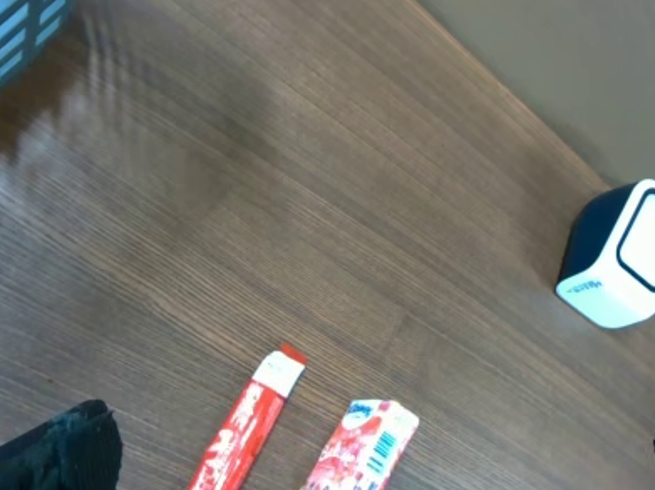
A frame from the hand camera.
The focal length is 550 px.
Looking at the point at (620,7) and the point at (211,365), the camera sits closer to the point at (211,365).
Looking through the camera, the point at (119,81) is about 38 cm away.
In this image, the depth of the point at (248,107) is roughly 41 cm.
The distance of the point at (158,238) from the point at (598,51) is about 41 cm.
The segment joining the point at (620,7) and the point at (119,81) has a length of 40 cm.
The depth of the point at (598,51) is 47 cm.
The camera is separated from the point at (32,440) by 8 cm.
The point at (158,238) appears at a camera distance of 36 cm.
